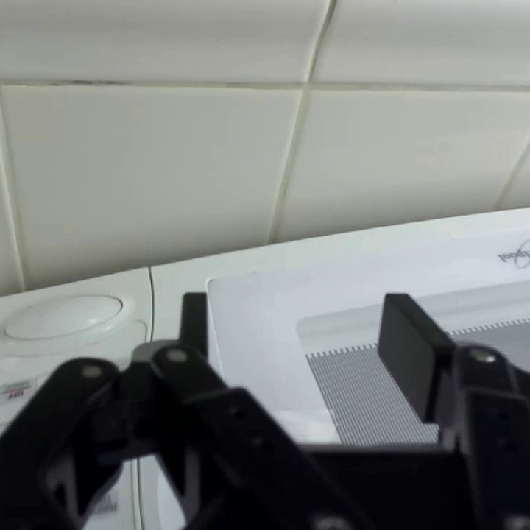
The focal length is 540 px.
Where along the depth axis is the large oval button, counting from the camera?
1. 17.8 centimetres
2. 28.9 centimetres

2

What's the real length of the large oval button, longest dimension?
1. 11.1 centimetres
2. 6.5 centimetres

2

